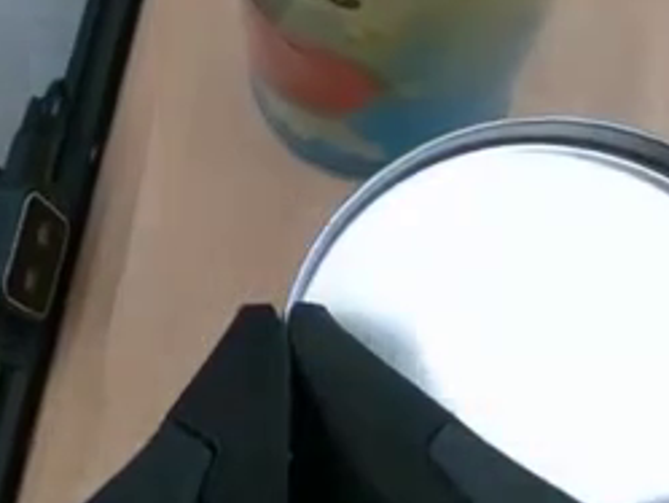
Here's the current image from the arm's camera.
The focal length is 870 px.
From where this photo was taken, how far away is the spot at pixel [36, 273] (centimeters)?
I'd estimate 32.4 cm.
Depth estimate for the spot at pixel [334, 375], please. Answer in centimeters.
Close to 8.3 cm.
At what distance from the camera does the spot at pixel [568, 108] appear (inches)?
That's 8.7 in.
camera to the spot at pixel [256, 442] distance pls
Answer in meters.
0.069 m, roughly.
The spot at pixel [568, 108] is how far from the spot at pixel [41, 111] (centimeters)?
roughly 22.0 cm
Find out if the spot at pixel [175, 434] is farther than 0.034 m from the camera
yep
